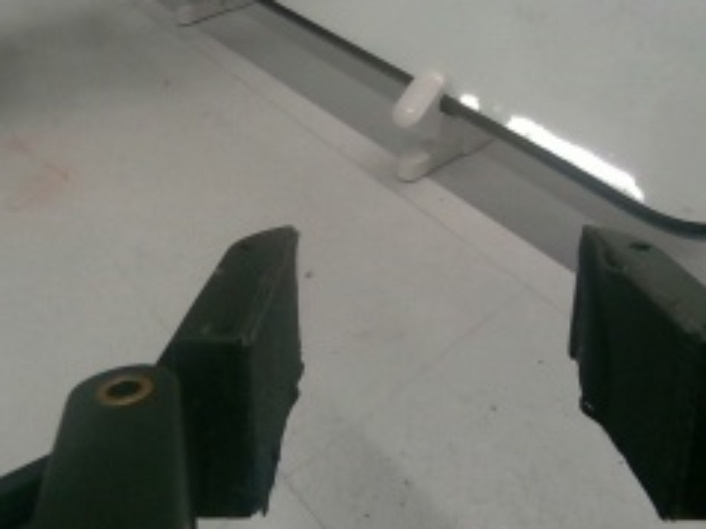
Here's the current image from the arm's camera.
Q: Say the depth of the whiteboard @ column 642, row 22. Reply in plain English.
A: I'd say 184 millimetres.
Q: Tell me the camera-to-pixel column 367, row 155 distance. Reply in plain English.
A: It's about 248 millimetres away.
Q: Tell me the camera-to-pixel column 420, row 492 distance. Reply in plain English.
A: 159 millimetres from the camera.
